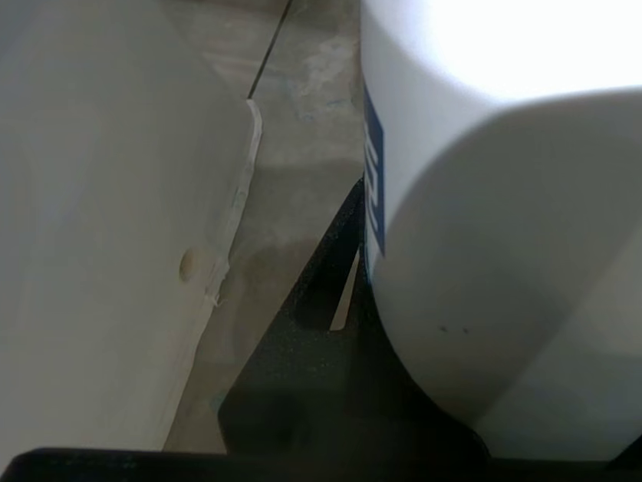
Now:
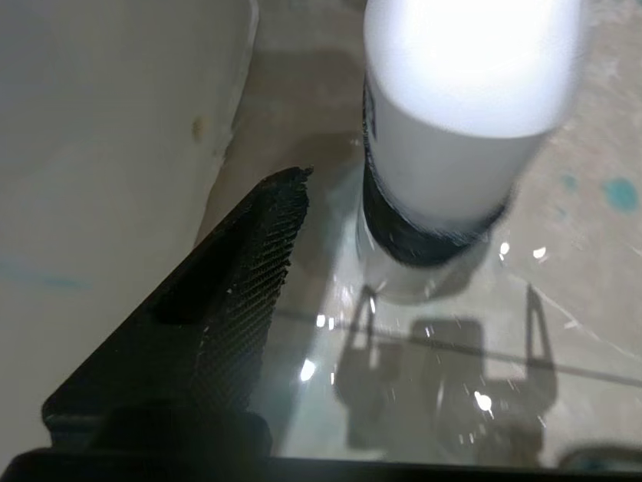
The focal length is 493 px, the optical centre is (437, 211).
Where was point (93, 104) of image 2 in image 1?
[40, 262]
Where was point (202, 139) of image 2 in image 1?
[190, 277]
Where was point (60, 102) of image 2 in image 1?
out of view
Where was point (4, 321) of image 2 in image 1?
out of view
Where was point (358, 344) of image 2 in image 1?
out of view
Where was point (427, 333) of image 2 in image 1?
out of view
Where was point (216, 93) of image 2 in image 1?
[210, 220]
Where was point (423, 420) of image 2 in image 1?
out of view
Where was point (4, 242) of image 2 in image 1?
out of view
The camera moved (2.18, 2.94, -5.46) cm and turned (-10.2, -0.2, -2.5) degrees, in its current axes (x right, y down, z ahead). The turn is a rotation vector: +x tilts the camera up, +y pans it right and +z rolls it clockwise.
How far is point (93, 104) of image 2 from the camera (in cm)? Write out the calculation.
Same point in image 1: (40, 262)
Lens distortion: small
Corrected for the turn = (40, 262) rotated by (10.2, 0.2, 2.5) degrees = (43, 157)
Disparity in y = 157 - 104 = 53 px
Pixels from centre = 157 - 211 = -54 px
Depth = (focal length × move down - pixels from centre × move ahead) / disparity = (493 × 2.94 - (-54) × (-5.46)) / 53 = (1449.42 - 294.84) / 53 = 1154.58 / 53 = 21.8 cm
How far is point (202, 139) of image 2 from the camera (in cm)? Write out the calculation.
Same point in image 1: (190, 277)
Lens distortion: small
Corrected for the turn = (190, 277) rotated by (10.2, 0.2, 2.5) degrees = (193, 178)
Disparity in y = 178 - 139 = 39 px
Pixels from centre = 178 - 211 = -33 px
Depth = (focal length × move down - pixels from centre × move ahead) / disparity = (493 × 2.94 - (-33) × (-5.46)) / 39 = (1449.42 - 180.18) / 39 = 1269.24 / 39 = 32.5 cm
